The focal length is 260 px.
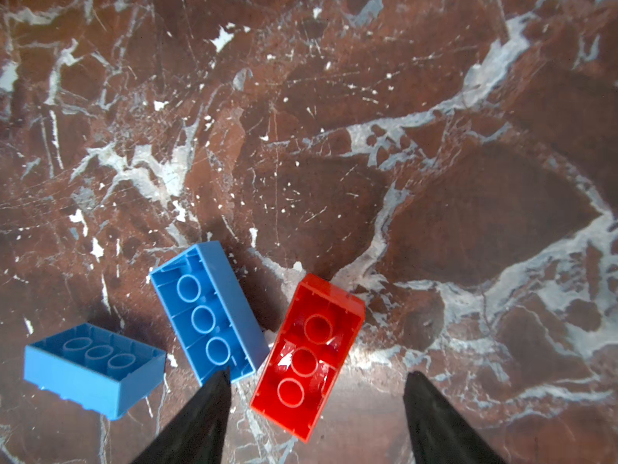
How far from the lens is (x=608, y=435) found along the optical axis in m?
0.111

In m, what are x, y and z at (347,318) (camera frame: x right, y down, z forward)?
(0.017, 0.036, 0.115)

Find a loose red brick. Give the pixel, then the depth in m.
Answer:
(308,353), 0.120 m

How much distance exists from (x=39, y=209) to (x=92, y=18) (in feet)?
0.388

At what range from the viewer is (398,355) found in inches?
5.11

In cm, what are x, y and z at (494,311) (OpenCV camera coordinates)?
(8.6, 3.5, 11.9)

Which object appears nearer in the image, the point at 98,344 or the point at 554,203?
the point at 554,203

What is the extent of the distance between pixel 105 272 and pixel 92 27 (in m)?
0.138

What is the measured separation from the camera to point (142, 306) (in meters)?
0.164

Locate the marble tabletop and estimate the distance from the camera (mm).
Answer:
(474,201), 118 mm

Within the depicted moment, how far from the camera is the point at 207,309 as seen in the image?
0.128 meters

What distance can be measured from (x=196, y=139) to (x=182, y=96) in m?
0.024

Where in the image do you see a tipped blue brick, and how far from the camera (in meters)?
[93, 369], 0.138 meters

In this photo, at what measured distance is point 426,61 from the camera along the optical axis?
0.390 feet

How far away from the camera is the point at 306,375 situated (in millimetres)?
118

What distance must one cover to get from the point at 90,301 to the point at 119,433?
0.279ft

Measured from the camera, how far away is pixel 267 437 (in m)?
0.150

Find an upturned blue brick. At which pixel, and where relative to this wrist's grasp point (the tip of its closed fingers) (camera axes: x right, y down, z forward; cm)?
(210,317), offset (-5.1, -1.0, 4.1)

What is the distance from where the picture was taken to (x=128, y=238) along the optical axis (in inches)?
6.43

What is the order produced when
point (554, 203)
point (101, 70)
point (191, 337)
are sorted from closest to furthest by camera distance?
point (554, 203)
point (191, 337)
point (101, 70)
